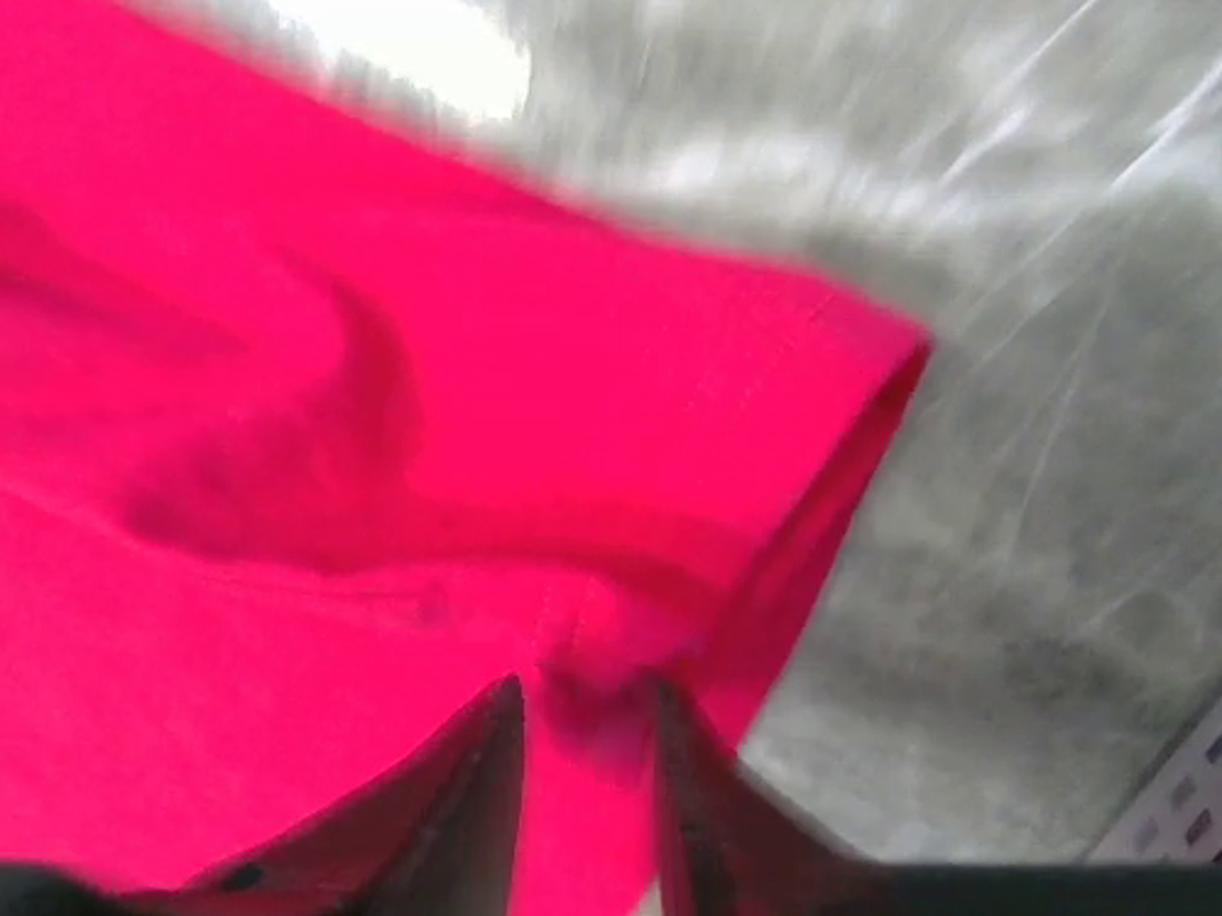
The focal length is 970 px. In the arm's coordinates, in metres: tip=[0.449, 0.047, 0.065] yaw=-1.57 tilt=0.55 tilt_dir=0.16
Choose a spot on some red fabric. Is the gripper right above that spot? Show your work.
Red fabric: pixel (248, 427)
Spot straight below the gripper: (614, 608)
Gap right in the image ≈ -0.070 m
Gap up in the image ≈ 0.034 m
Image right, in the arm's axes = (cos(yaw), sin(yaw)) = (cos(-1.57), sin(-1.57)) = (0.001, -1.000)
Image up, in the arm's axes = (-sin(yaw), cos(yaw)) = (1.000, 0.001)
Move = gap right × image right + gap up × image up = -0.070 × (0.001, -1.000) + 0.034 × (1.000, 0.001) = (0.034, 0.070) m
Target = tip + move = (0.449, 0.047) + (0.034, 0.070) = (0.483, 0.117) m
Distance to move = √(0.034² + 0.070²) = 0.078 m
Lined up (within 0.02 m)? 0.078 ≥ 0.02, so no
